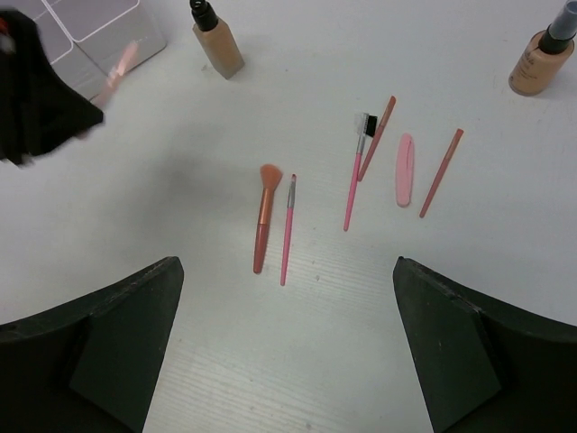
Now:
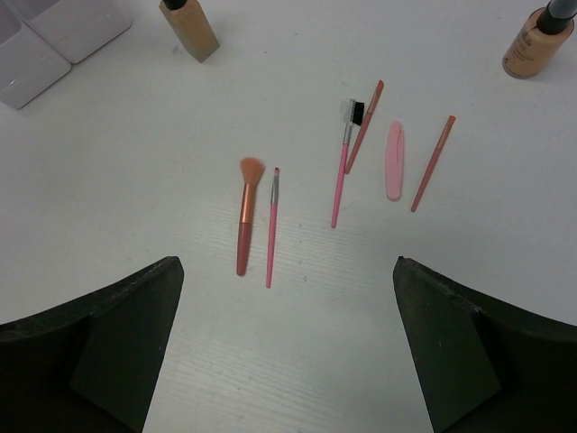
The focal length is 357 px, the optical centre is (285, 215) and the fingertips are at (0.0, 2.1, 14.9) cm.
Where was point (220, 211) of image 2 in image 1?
[240, 213]
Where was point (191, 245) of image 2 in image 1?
[211, 244]
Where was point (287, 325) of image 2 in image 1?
[299, 321]
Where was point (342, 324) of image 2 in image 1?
[351, 322]
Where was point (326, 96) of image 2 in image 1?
[342, 109]
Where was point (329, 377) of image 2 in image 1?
[338, 372]
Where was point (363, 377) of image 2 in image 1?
[371, 374]
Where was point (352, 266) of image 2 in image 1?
[362, 267]
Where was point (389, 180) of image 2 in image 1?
[399, 188]
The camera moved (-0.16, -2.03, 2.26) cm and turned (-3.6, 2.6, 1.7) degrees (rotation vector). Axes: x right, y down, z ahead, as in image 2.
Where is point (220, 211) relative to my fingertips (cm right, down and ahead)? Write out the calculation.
Match in image 1: (240, 213)
Lens distortion: small
Corrected for the turn = (240, 213) rotated by (3.6, -2.6, -1.7) degrees = (223, 192)
Shift in y = 192 - 211 = -19 px
Pixels from centre = 192 - 215 = -23 px
Depth = (focal length × move down - pixels from centre × move ahead) / shift = (357 × (-2.03) - (-23) × 2.26) / (-19) = (-724.71 - (-51.98)) / (-19) = -672.73 / (-19) = 35.4 cm
Right of the camera = (x - centre x) × depth / focal length = (220 - 285) × 35.4 / 357 = -6.4 cm
Down from the camera = (y - centre y) × depth / focal length = (211 - 215) × 35.4 / 357 = -0.4 cm
From the fingertips = (right, down, depth) - fingertips = (-6.4, -0.4, 35.4) - (0.0, 2.1, 14.9) = (-6.4, -2.5, 20.5) cm
Would closing now pinch that exact spot? no
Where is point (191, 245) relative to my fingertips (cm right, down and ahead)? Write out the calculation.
Match in image 1: (211, 244)
Lens distortion: small
Corrected for the turn = (211, 244) rotated by (3.6, -2.6, -1.7) degrees = (195, 224)
Shift in y = 224 - 245 = -21 px
Pixels from centre = 224 - 215 = 9 px
Depth = (focal length × move down - pixels from centre × move ahead) / shift = (357 × (-2.03) - 9 × 2.26) / (-21) = (-724.71 - 20.34) / (-21) = -745.05 / (-21) = 35.5 cm
Right of the camera = (x - centre x) × depth / focal length = (191 - 285) × 35.5 / 357 = -9.3 cm
Down from the camera = (y - centre y) × depth / focal length = (245 - 215) × 35.5 / 357 = 3.0 cm
From the fingertips = (right, down, depth) - fingertips = (-9.3, 3.0, 35.5) - (0.0, 2.1, 14.9) = (-9.3, 0.9, 20.6) cm
Would closing now pinch that exact spot? no
